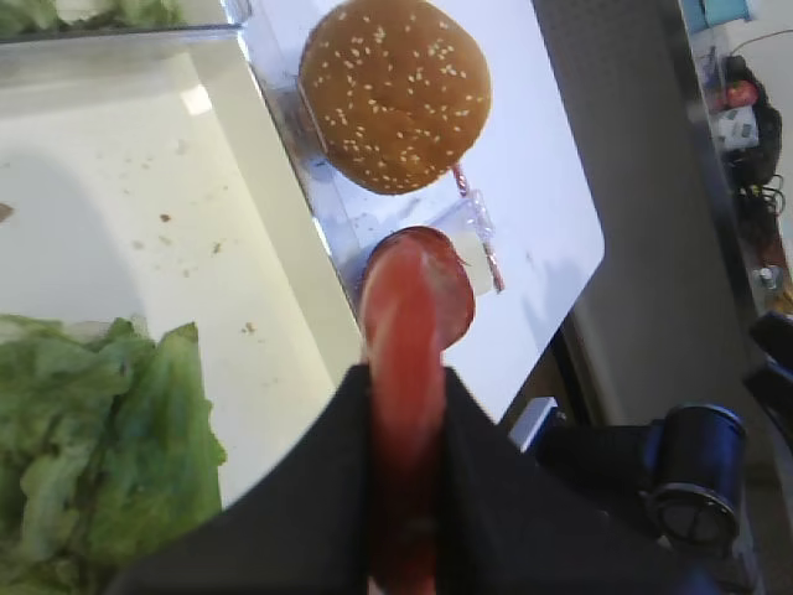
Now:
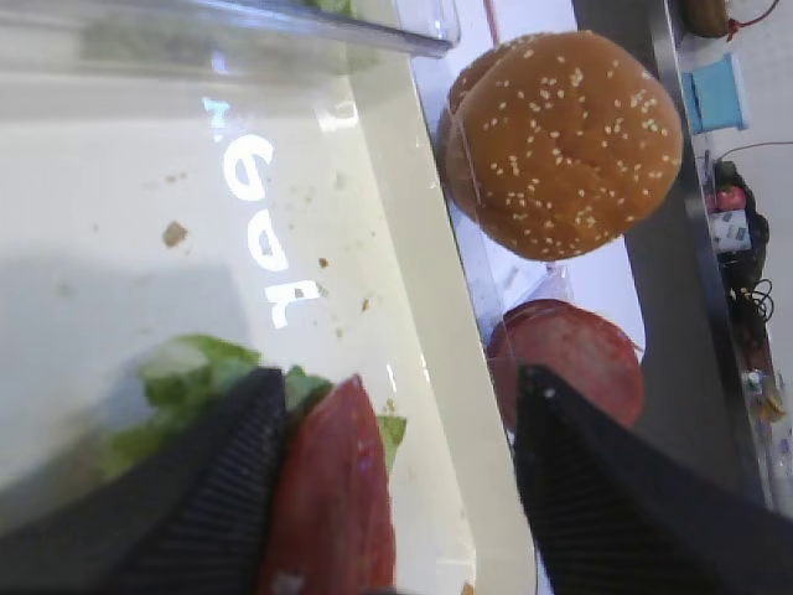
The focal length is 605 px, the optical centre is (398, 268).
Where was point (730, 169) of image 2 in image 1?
[740, 64]
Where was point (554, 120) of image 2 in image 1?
[366, 74]
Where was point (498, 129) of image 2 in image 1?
[325, 86]
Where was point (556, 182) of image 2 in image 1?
[378, 128]
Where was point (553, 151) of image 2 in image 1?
[369, 102]
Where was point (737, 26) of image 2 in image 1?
out of view
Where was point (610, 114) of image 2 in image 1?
[411, 64]
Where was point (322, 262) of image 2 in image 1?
[164, 217]
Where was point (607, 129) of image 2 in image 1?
[411, 78]
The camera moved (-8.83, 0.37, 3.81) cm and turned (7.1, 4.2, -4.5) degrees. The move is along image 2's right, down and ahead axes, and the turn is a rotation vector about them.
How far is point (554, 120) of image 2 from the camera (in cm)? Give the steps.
Match in image 1: (366, 74)
Lens distortion: small
Without the rotation = (366, 74) rotated by (-7.1, -4.2, 4.5) degrees = (335, 149)
Parallax in x = 335 - 554 = -219 px
Pixels from centre = 335 - 398 = -63 px
Depth = (focal length × move right - pixels from centre × move ahead) / parallax = (605 × (-8.83) - (-63) × 3.81) / (-219) = (-5342.15 - (-240.03)) / (-219) = -5102.12 / (-219) = 23.3 cm
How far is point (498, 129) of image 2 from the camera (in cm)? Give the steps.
Match in image 1: (325, 86)
Lens distortion: small
Without the rotation = (325, 86) rotated by (-7.1, -4.2, 4.5) degrees = (294, 157)
Parallax in x = 294 - 498 = -204 px
Pixels from centre = 294 - 398 = -104 px
Depth = (focal length × move right - pixels from centre × move ahead) / parallax = (605 × (-8.83) - (-104) × 3.81) / (-204) = (-5342.15 - (-396.24)) / (-204) = -4945.91 / (-204) = 24.2 cm
